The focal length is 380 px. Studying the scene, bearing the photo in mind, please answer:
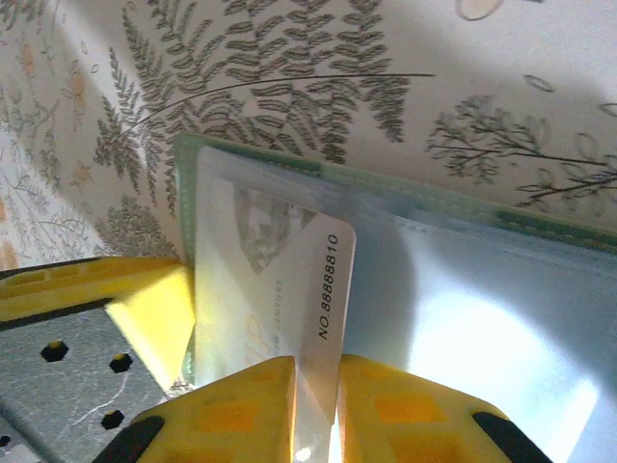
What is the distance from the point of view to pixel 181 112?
5.39 inches

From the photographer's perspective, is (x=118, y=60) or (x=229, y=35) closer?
(x=229, y=35)

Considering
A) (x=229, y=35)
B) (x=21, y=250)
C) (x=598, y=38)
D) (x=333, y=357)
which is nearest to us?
(x=598, y=38)

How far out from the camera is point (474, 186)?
3.28 inches

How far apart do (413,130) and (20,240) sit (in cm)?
29.5

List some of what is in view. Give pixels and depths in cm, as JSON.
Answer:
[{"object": "card holder", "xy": [253, 161], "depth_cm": 11.4}, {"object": "white credit card", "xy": [323, 289], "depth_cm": 8.7}]

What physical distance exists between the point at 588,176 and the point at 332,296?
0.185 ft

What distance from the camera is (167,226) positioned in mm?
156

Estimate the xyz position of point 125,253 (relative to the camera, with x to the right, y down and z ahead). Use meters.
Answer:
(-0.089, 0.011, 0.180)

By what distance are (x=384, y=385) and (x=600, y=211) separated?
53 millimetres

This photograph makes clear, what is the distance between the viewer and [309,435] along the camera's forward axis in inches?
4.08

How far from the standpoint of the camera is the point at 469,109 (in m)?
0.081

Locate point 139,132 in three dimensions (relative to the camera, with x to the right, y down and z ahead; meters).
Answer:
(-0.072, -0.041, 0.156)

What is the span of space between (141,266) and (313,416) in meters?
0.084

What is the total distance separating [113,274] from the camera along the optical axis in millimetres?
133

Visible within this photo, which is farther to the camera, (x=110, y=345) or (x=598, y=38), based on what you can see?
(x=110, y=345)

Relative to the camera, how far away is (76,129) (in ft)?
0.617

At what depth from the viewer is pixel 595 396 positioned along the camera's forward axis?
0.216 feet
